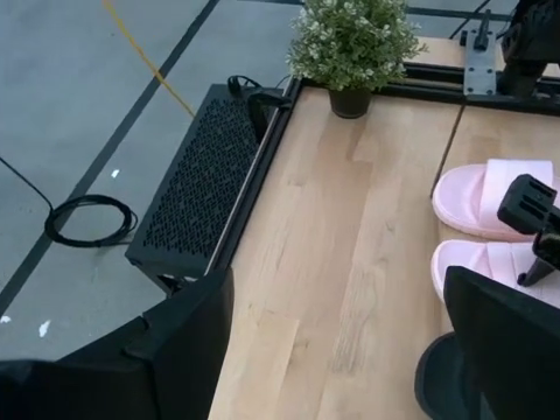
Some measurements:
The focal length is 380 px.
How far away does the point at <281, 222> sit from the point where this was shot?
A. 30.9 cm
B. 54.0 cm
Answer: B.
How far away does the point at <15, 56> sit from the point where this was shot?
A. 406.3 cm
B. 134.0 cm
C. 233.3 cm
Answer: C.
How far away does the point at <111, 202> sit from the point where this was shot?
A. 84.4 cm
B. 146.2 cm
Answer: B.
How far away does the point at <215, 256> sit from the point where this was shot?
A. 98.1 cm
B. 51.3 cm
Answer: B.
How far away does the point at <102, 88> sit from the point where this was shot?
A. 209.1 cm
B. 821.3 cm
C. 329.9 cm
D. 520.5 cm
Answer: A.
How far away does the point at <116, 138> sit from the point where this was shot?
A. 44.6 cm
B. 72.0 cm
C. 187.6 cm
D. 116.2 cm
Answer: C.
